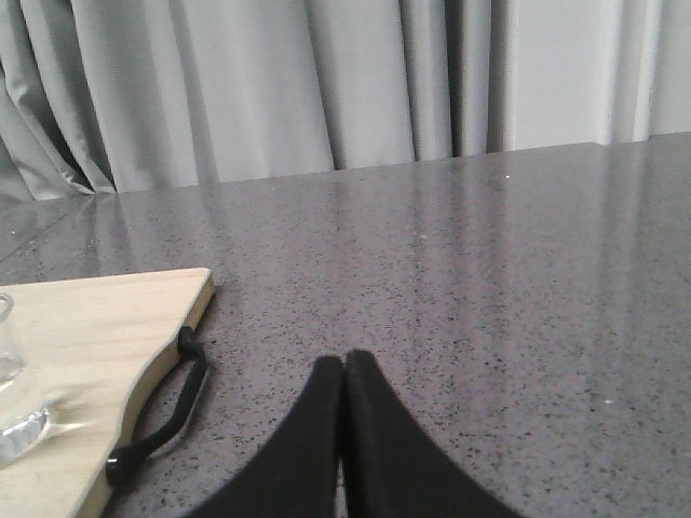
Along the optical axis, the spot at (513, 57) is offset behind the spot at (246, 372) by 38.9 cm.
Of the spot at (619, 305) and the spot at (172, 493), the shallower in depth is the spot at (172, 493).
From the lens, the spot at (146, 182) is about 71.6 cm away.
